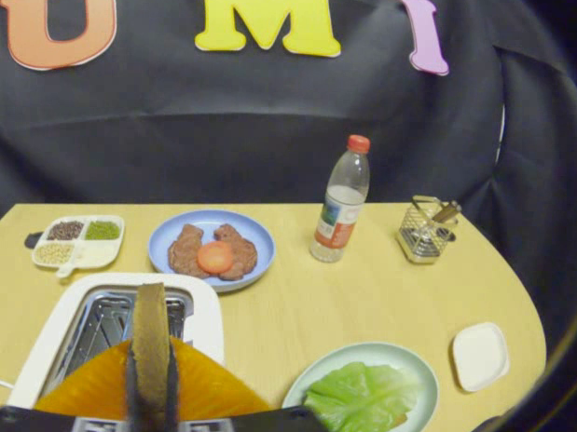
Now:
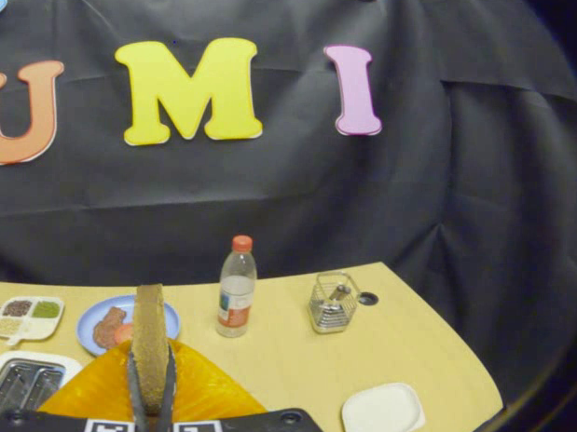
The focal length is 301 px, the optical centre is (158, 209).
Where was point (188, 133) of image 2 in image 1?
[266, 43]
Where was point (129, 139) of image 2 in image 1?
[200, 43]
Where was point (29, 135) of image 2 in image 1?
[83, 38]
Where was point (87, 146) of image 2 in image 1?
[150, 50]
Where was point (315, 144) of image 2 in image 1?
[390, 74]
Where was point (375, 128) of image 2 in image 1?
[444, 69]
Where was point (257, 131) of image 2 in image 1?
[336, 51]
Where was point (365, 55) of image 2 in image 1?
[430, 5]
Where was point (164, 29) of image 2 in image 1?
out of view
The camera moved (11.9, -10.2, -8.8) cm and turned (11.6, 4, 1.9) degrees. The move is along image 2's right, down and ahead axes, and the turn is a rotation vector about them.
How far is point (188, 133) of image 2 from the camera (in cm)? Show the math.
Same point in image 1: (266, 43)
Lens distortion: too large to triangulate
Depth by eye ≈ 73.3 cm
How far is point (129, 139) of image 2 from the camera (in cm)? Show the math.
Same point in image 1: (200, 43)
Lens distortion: too large to triangulate
Depth by eye ≈ 74.2 cm
